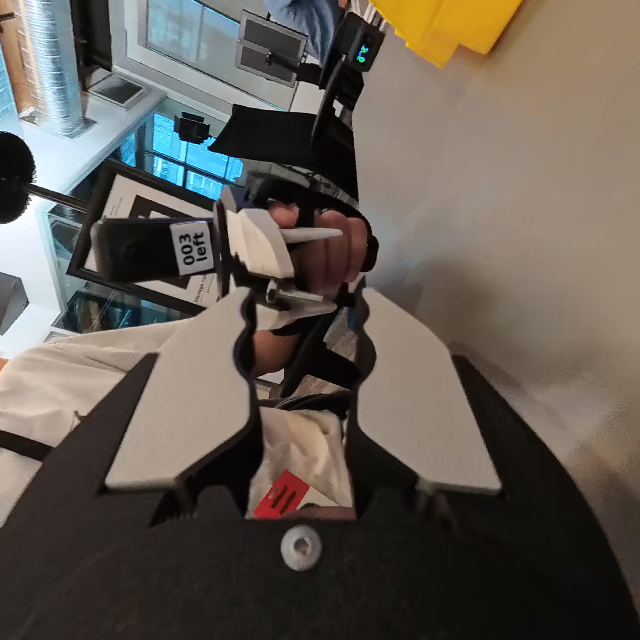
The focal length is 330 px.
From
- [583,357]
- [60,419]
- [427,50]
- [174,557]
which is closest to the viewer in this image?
[174,557]

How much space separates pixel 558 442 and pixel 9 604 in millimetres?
155

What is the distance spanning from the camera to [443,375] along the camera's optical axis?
0.286 feet

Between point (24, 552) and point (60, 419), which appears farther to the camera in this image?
point (60, 419)

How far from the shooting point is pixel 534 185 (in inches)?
6.88

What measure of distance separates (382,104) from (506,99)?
1.078 ft

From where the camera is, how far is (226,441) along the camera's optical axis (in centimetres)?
6.8

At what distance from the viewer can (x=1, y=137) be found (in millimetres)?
1360

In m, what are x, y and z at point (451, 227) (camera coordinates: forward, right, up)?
(0.233, 0.090, 0.064)

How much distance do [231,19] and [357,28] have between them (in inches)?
177.82

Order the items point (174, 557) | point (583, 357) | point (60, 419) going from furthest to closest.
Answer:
point (60, 419) → point (583, 357) → point (174, 557)

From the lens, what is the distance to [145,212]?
2.185 ft

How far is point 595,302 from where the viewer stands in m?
0.130

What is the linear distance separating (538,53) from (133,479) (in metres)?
0.286

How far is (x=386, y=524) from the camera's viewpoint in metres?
0.053

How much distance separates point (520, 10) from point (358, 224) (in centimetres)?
18.0

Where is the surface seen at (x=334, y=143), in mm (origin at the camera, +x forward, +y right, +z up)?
(1133, 43, 603)

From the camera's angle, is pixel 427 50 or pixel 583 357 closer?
pixel 583 357

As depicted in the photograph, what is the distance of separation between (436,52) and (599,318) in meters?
0.226

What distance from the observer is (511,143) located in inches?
7.94

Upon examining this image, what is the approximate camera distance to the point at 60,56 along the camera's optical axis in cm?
275.8

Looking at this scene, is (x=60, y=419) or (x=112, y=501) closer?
(x=112, y=501)

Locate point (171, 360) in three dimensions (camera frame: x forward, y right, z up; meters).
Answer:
(0.087, -0.040, -0.011)
